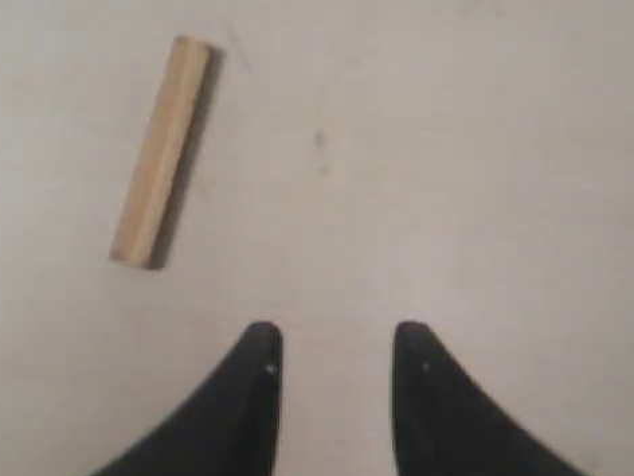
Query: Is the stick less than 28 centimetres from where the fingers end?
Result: Yes.
